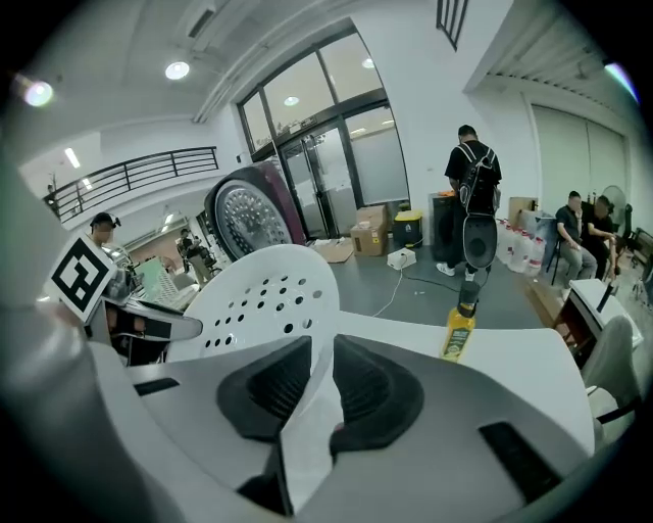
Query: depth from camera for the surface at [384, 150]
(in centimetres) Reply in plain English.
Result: From where the picture was taken, the surface at [384, 150] is about 229.5 cm away.
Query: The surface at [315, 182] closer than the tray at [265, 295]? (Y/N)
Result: N
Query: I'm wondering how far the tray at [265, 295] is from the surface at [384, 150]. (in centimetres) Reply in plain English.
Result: Measured in 3D, the distance from the surface at [384, 150] to the tray at [265, 295] is 308.2 cm.
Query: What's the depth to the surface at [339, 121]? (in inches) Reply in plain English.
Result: The z-distance from the camera to the surface at [339, 121] is 91.6 in.
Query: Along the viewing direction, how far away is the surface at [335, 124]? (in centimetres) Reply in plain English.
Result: Along the camera's viewing axis, the surface at [335, 124] is 238.9 cm out.
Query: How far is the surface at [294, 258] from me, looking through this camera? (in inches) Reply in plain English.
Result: The surface at [294, 258] lies at roughly 7.7 in from the camera.
